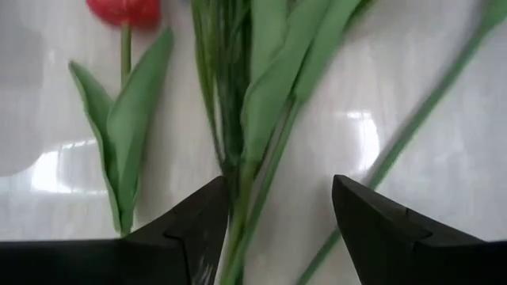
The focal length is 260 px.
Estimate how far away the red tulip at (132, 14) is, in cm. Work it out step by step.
True size ≈ 2.9 cm
Edges: (96, 14), (159, 14)
Size in the image = 159 − 96 = 63 px
Depth = focal length × true size / size in the image = 260 × 2.9 / 63 = 12.0 cm
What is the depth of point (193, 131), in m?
0.132
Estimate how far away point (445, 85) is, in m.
0.122
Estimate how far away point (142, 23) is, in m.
0.129
